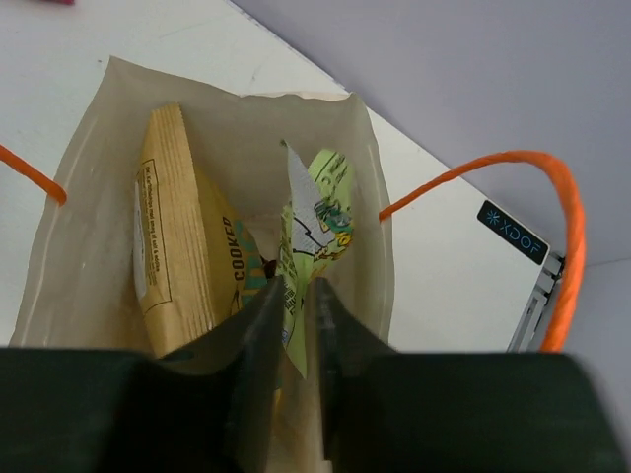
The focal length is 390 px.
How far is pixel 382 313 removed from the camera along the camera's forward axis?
0.185 meters

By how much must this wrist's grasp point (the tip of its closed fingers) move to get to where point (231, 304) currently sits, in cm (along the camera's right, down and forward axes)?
(-4.0, 1.8, 6.4)

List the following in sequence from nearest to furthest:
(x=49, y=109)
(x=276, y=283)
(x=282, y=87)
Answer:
(x=276, y=283), (x=49, y=109), (x=282, y=87)

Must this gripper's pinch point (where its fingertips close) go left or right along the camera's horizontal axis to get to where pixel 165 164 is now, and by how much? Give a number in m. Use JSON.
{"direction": "left", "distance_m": 0.067}

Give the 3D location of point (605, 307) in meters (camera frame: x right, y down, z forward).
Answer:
(0.346, 0.078, 0.456)

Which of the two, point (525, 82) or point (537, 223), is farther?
point (537, 223)

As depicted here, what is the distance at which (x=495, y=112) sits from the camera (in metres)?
0.413

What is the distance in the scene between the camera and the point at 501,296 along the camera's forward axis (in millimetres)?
489

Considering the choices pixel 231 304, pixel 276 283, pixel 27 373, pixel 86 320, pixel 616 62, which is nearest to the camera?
pixel 27 373

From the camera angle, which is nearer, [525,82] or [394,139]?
[525,82]

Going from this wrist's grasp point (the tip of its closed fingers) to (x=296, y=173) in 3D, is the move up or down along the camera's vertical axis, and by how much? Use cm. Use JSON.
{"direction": "up", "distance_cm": 4.2}

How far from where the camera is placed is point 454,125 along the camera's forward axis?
460 millimetres

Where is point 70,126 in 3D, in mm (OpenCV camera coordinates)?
(-265, -125, 412)

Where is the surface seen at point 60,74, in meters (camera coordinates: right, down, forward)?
(-0.282, -0.186, 0.422)

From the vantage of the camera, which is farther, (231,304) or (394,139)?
(394,139)

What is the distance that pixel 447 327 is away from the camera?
46.2 cm

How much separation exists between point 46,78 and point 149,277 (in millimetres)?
376

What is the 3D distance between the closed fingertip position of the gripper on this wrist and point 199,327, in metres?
0.061

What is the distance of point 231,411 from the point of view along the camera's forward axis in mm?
60

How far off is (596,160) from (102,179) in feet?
1.452

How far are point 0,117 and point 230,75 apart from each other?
0.246 m

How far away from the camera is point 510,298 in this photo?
49.2 centimetres

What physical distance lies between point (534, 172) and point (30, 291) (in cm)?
48.2

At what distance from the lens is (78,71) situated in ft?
1.401

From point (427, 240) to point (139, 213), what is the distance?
37.0 cm

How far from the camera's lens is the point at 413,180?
0.495m

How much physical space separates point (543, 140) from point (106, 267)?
424mm
